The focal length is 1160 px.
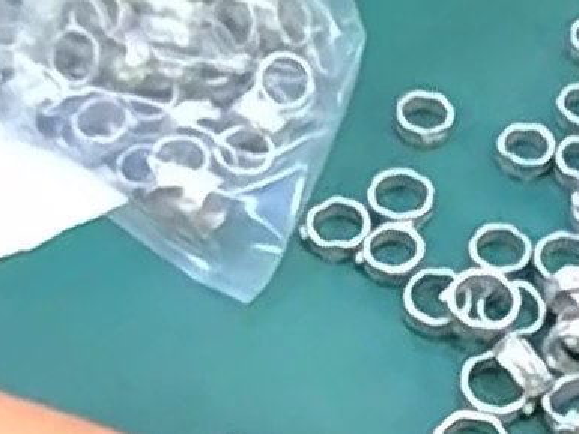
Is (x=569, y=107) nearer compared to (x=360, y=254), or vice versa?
(x=360, y=254)

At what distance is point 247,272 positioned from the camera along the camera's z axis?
377mm

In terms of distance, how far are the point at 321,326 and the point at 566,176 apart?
103 mm

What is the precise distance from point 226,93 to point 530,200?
0.369ft

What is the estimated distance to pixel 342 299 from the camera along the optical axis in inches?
14.83

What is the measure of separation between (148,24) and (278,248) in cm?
9.5

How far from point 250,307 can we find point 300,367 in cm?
2.8

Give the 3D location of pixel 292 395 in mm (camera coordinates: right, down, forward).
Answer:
(1, 54, 353)

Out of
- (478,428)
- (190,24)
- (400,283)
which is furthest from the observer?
(190,24)

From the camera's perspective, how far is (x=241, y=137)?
403mm

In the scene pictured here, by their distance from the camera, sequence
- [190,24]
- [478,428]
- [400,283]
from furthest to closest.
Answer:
1. [190,24]
2. [400,283]
3. [478,428]

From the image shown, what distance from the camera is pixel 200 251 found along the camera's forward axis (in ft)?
1.276

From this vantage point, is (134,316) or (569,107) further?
(569,107)

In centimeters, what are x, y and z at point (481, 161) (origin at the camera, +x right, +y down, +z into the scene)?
(6.8, -2.0, 41.1)

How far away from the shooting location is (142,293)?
385 millimetres

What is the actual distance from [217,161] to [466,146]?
89 millimetres

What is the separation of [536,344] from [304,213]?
88 mm

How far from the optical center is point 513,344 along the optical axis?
13.58 inches

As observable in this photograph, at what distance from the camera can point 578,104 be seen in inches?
16.60

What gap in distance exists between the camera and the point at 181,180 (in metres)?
0.386

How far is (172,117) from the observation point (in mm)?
409

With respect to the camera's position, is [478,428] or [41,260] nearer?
[478,428]

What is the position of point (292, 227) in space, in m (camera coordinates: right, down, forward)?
(0.001, 0.004, 0.380)
